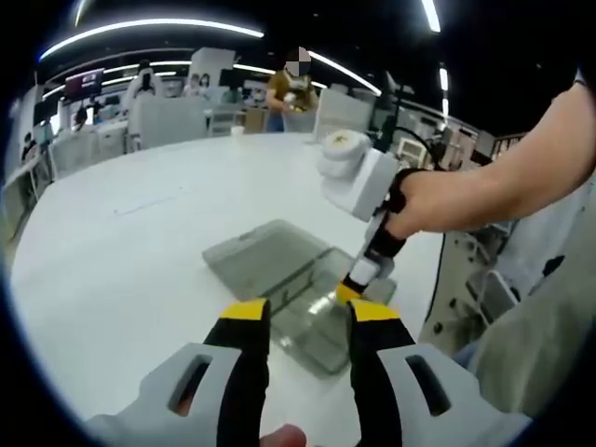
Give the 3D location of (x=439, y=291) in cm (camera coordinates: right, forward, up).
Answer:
(111.3, 130.5, -62.2)

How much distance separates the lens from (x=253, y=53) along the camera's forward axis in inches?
133.25

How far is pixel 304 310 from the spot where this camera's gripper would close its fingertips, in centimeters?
14.5

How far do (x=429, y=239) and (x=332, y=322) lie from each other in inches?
15.12

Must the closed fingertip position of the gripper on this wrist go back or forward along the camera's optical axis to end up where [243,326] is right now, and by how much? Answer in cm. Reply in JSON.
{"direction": "back", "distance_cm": 4.7}

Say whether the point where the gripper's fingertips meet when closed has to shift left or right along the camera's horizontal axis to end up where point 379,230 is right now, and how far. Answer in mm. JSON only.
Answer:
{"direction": "right", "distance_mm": 67}

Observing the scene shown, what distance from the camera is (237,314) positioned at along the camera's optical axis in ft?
0.282

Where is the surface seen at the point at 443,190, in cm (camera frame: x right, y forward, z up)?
(11.4, 13.5, 2.2)

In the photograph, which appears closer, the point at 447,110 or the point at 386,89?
the point at 386,89

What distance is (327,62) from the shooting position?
3.748 m

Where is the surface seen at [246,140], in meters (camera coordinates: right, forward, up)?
(-0.338, 1.022, 0.431)

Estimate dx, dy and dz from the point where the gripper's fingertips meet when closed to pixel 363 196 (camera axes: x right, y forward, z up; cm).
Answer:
(5.1, 3.9, 6.7)

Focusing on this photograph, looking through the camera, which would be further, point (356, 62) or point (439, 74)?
point (356, 62)

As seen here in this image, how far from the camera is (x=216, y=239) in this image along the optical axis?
328 mm

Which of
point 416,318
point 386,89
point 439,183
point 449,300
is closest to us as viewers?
point 439,183

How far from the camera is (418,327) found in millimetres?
236

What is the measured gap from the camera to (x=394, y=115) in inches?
75.42

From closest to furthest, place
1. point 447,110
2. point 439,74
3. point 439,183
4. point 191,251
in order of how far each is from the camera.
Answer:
point 439,183, point 191,251, point 439,74, point 447,110

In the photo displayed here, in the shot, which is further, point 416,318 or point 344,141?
point 416,318

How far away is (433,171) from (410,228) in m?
0.058

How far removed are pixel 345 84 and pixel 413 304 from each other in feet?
17.454

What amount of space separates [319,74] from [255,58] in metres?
1.646

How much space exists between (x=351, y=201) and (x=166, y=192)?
0.484m

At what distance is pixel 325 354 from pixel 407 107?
18.240ft

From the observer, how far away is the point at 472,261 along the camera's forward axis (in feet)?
5.672

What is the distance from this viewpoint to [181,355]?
0.161ft

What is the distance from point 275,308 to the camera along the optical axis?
23.5 cm
